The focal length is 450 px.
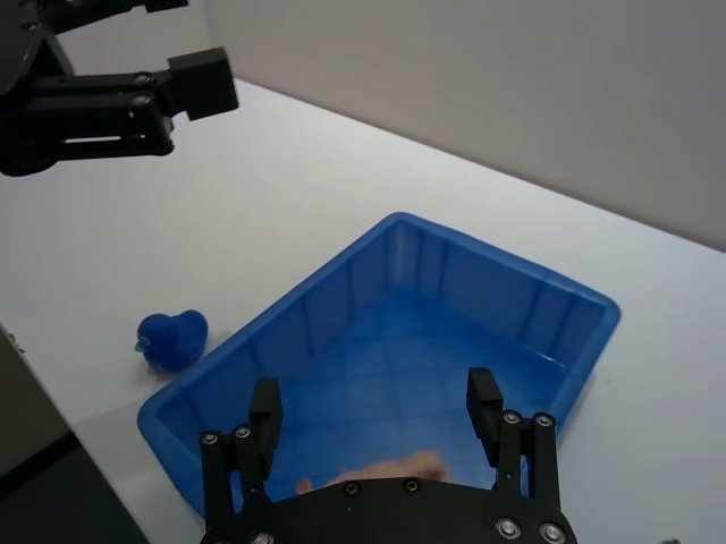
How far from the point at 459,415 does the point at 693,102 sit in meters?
0.341

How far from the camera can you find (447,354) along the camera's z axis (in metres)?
0.335

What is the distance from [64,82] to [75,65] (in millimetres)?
692

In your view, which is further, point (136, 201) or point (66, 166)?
point (66, 166)

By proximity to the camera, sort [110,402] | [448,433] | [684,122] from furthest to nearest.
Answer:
[684,122]
[110,402]
[448,433]

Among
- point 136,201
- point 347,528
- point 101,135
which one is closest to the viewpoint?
point 347,528

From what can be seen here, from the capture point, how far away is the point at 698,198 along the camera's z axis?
419 millimetres

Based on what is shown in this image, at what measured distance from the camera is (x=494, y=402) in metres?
0.158

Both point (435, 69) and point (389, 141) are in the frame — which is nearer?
point (435, 69)

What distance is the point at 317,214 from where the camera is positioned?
482 millimetres

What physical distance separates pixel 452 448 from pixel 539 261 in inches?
8.31

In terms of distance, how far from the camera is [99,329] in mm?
370

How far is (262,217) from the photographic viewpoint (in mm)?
483

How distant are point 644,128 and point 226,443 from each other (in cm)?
45.9

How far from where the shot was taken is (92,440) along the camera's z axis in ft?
0.969

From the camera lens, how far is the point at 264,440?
0.484 feet

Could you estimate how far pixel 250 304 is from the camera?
388mm

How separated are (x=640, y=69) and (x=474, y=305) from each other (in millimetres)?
270

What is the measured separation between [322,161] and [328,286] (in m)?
0.298

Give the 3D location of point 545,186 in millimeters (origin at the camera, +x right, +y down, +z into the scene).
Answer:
(216, -101, 521)

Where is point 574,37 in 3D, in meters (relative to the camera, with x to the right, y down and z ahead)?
(0.204, -0.224, 0.421)

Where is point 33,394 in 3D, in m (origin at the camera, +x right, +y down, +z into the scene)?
(-0.672, 0.252, 0.908)

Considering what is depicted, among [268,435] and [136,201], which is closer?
[268,435]
